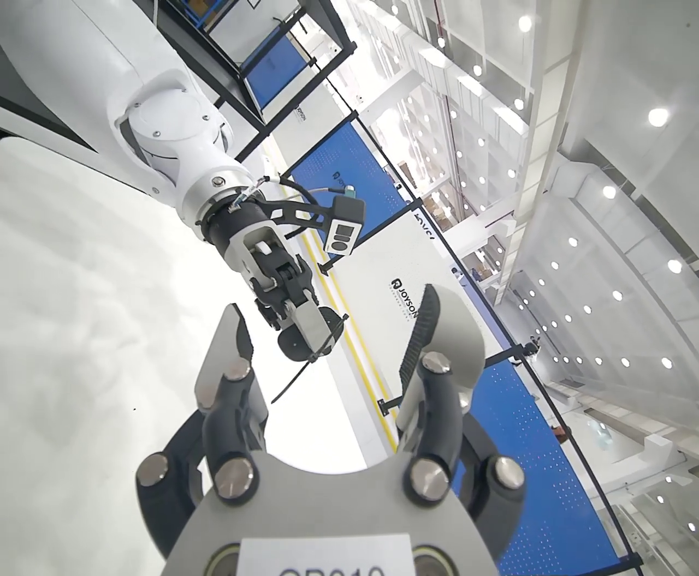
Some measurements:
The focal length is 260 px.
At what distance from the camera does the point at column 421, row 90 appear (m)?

4.816 meters.

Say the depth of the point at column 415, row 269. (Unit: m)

1.728 meters.

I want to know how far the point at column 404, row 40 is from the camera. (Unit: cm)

413.8 centimeters.

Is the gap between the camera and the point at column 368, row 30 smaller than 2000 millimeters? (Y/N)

N.

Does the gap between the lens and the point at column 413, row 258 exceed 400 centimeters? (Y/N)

N.

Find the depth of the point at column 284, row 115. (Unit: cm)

74.1 centimeters.

